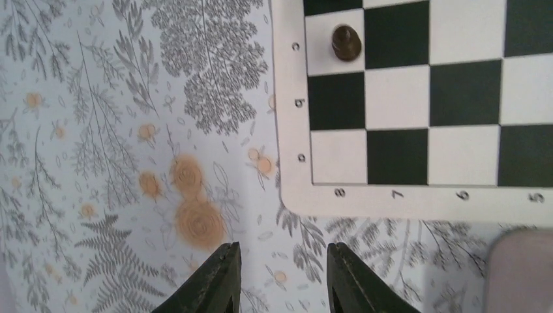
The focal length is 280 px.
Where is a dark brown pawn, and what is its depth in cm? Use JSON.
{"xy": [346, 42], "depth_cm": 15.5}
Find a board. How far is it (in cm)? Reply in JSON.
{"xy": [415, 122], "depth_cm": 17.4}
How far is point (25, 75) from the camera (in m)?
0.263
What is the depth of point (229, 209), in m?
0.223
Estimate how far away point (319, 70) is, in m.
0.186
